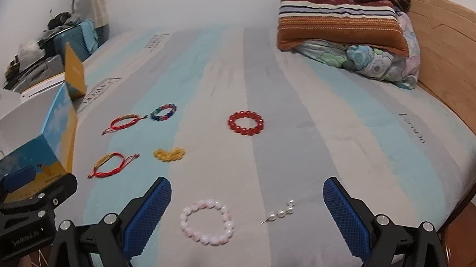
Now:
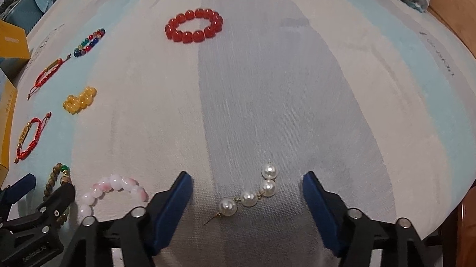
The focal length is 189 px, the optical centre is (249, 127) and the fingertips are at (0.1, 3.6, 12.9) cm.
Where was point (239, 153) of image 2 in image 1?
[276, 193]
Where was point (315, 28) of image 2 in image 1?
[318, 128]
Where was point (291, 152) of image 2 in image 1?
[302, 195]
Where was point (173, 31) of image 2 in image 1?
[234, 125]
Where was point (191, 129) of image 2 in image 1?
[252, 181]
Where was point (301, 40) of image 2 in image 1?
[309, 137]
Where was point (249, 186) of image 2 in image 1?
[281, 208]
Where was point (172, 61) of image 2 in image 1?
[237, 145]
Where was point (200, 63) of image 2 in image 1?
[254, 149]
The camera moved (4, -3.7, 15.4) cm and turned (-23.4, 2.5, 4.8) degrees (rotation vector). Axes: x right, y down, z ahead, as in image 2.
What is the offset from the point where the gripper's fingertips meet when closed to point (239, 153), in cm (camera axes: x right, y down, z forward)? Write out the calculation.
In image 1: (276, 193)
Lens distortion: too large to triangulate
Estimated depth ≈ 13.7 cm
Right of the camera = (x − centre x) × depth ÷ focal length = (239 − 249) × 13.7 ÷ 189 = -0.7 cm
Down from the camera = (y − centre y) × depth ÷ focal length = (153 − 127) × 13.7 ÷ 189 = 1.9 cm
Offset = (right, down, depth) − fingertips = (-0.7, 1.9, 13.7) − (0.1, 3.6, 12.9) = (-0.8, -1.7, 0.8) cm
If I closed now, would that point be between the fingertips? maybe
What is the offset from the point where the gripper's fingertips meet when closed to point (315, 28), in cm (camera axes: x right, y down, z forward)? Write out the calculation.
In image 1: (318, 128)
Lens distortion: too large to triangulate
Estimated depth ≈ 22.1 cm
Right of the camera ≈ 9.1 cm
Down from the camera ≈ -13.5 cm
Offset = (right, down, depth) − fingertips = (9.1, -13.5, 22.1) − (0.1, 3.6, 12.9) = (9.0, -17.1, 9.2) cm
If I closed now, would that point be between the fingertips? no
